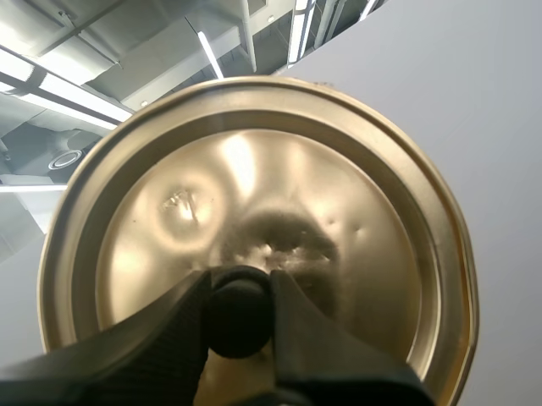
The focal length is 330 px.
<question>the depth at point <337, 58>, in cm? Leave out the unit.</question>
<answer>44.9</answer>
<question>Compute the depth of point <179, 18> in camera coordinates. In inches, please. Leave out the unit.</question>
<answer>86.2</answer>
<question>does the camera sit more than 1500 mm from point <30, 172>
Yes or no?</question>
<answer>yes</answer>
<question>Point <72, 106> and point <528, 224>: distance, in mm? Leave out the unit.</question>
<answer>2475</answer>
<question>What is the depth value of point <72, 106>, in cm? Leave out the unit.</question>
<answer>213.1</answer>
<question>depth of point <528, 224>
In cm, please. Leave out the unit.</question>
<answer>39.6</answer>
